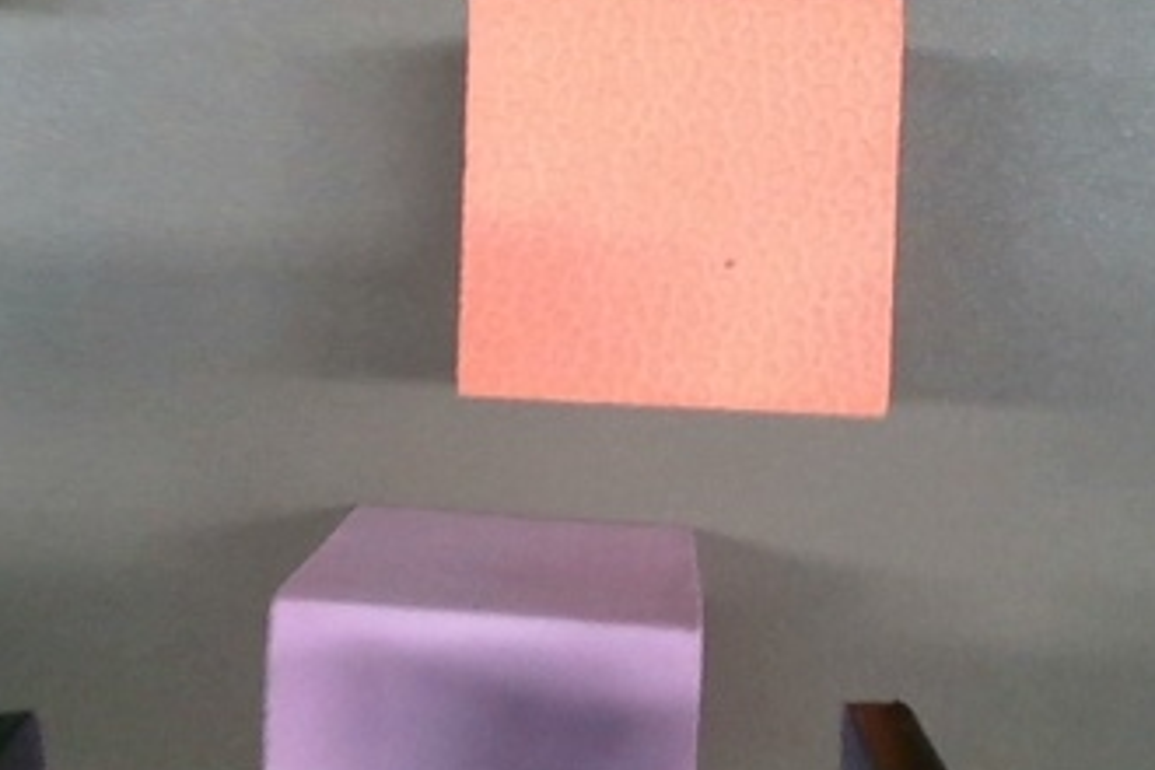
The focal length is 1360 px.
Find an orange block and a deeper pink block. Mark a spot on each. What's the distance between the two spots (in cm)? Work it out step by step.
Orange block: at (680, 141), depth: about 18.2 cm
Deeper pink block: at (477, 680), depth: about 18.5 cm
Offset in the image plane: about 7.8 cm
Depth offset = 18.5 - 18.2 = 0.3 cm
Total distance = sqrt(offset in the image plane^2 + depth offset^2) = sqrt(7.8^2 + 0.3^2) = 7.8 cm
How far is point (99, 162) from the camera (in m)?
0.26
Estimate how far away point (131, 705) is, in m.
0.26
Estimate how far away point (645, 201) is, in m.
0.18
